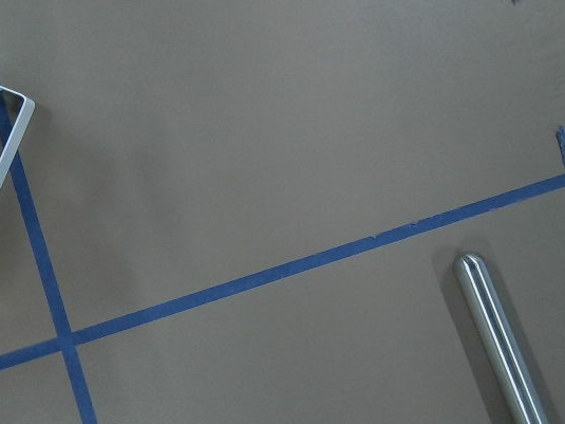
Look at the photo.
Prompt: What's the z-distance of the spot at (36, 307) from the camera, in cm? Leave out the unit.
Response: 35.9

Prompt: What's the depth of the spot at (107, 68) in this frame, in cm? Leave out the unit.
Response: 37.0

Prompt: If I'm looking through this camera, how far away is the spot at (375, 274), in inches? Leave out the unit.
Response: 14.5

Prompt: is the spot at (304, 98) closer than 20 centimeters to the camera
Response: No.

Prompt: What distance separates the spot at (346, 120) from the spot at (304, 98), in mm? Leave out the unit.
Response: 36

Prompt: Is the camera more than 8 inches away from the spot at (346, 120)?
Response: Yes.

